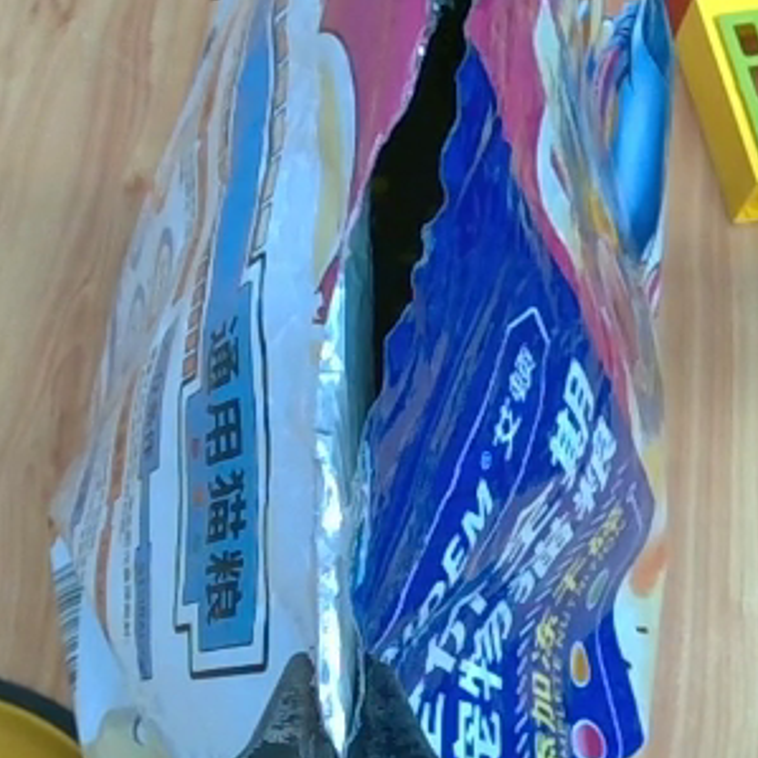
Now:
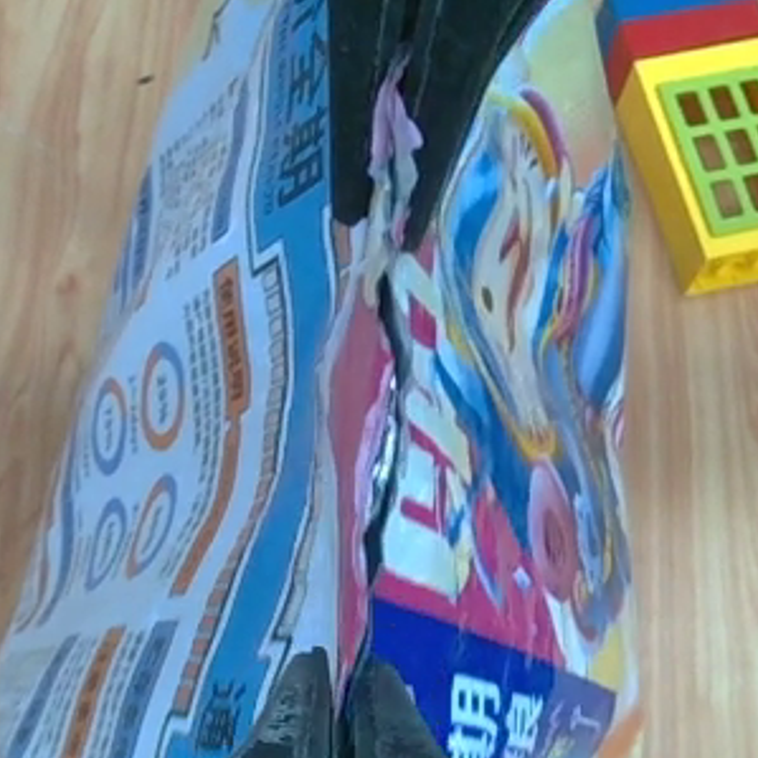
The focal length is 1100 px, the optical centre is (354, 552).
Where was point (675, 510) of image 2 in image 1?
[715, 422]
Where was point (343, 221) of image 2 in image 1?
moved
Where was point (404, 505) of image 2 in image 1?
moved
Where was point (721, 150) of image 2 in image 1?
out of view
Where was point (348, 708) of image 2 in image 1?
on the gripper
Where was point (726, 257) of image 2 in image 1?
out of view
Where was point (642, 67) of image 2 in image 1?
out of view
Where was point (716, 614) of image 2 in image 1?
[750, 526]
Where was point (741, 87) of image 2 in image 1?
out of view
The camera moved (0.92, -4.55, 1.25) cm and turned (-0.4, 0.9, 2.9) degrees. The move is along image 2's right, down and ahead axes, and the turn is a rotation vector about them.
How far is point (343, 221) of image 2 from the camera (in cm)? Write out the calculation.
In image 1: it moved, so can't triangulate
Depth by eye ~ 15.4 cm
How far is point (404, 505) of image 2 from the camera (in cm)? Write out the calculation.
In image 1: it moved, so can't triangulate
Depth by eye ~ 16.1 cm
